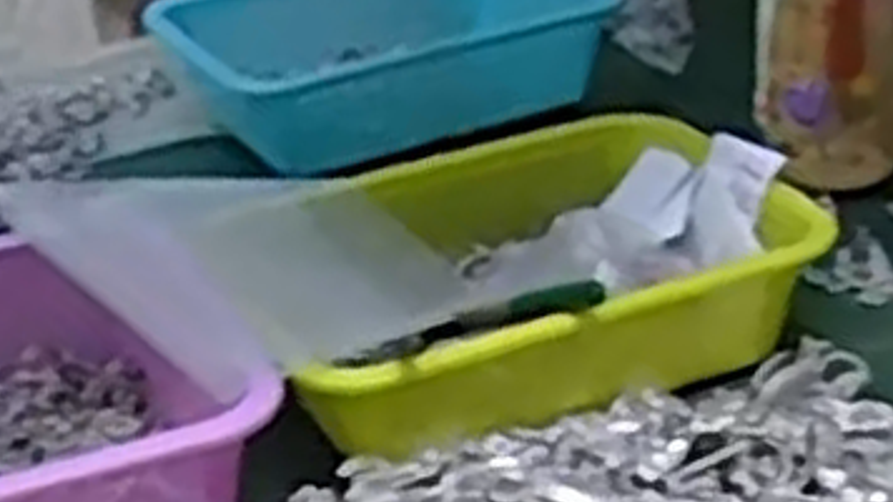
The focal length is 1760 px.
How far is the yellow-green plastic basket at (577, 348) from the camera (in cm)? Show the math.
Edge pixels: (289, 383), (831, 245)
Real span ≈ 26.6 cm
Span in pixels = √((831 − 289)² + (383 − 245)²) = 559 px
Depth = focal length × real span ÷ span in pixels = 1760 × 26.6 ÷ 559 = 83.7 cm
